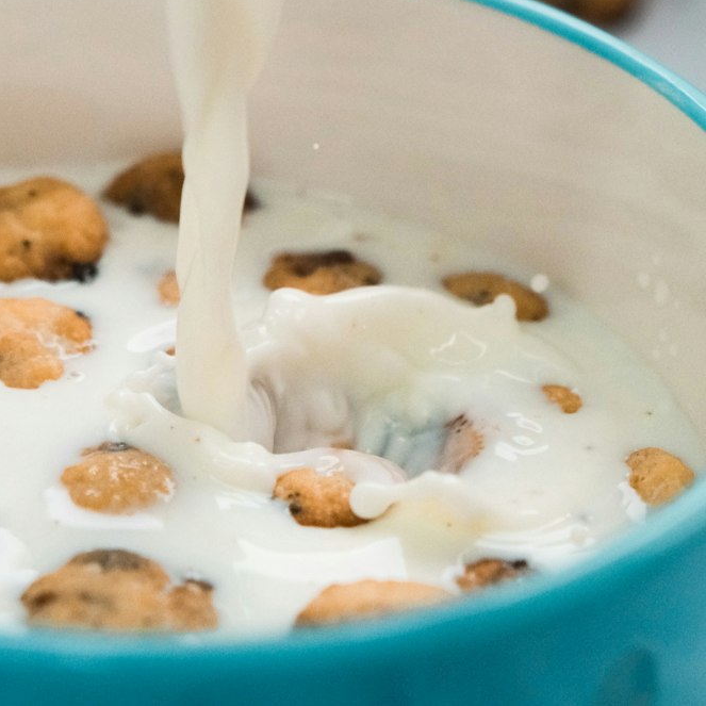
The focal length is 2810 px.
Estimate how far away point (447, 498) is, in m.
0.314
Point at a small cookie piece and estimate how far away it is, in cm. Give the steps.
Pixel: (118, 595)
Endpoints: (27, 590), (212, 603)
Span in pixels = sqrt((212 - 27)**2 + (603 - 590)**2) = 185 px
True span ~ 2.0 cm
Distance = focal length * true span / span in pixels = 2810 * 2.0 / 185 = 30.4 cm
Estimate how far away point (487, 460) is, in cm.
32.9
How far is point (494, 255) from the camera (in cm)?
37.2
